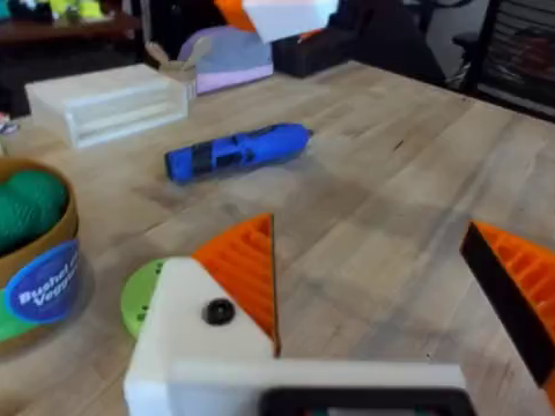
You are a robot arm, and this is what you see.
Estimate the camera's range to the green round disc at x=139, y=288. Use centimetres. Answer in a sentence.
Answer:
Measured from the camera, the green round disc at x=139, y=288 is 34.2 cm away.
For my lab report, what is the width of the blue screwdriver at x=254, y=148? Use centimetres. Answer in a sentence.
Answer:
The span of the blue screwdriver at x=254, y=148 from edge to edge is 4.2 cm.
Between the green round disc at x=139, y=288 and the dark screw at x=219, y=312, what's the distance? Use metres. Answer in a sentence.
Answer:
Taking depth into account, the green round disc at x=139, y=288 and the dark screw at x=219, y=312 are 0.247 m apart.
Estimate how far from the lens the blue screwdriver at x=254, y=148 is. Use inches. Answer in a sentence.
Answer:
The distance between the lens and the blue screwdriver at x=254, y=148 is 20.8 in.
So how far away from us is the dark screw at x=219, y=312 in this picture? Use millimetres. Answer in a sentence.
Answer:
The dark screw at x=219, y=312 has a depth from the camera of 116 mm.
